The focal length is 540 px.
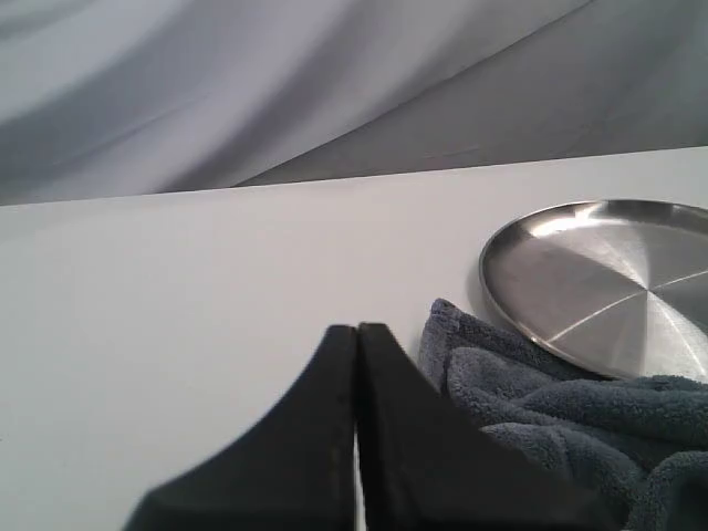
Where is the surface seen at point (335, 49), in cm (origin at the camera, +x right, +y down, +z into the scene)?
(-2.7, -32.2, 91.8)

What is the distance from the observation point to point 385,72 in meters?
0.951

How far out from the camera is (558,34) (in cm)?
93.3

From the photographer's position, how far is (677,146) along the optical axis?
102.6cm

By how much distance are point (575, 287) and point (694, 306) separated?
0.265ft

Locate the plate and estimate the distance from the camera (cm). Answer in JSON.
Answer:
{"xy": [608, 276], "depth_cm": 44.9}

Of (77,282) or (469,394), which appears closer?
(469,394)

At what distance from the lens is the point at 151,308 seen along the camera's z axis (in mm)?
491

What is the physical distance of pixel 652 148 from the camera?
1.031m

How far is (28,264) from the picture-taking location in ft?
1.945

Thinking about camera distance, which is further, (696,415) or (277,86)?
(277,86)

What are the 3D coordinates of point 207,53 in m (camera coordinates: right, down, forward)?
(-0.241, -0.312, 0.913)

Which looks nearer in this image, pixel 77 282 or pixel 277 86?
pixel 77 282

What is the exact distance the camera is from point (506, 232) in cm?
50.9

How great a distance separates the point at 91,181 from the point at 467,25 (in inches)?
29.17

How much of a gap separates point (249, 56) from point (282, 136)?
151 mm

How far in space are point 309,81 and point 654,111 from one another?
62.6 centimetres

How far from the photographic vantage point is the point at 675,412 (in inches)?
10.50

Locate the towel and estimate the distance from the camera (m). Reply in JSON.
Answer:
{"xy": [553, 408], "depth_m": 0.307}
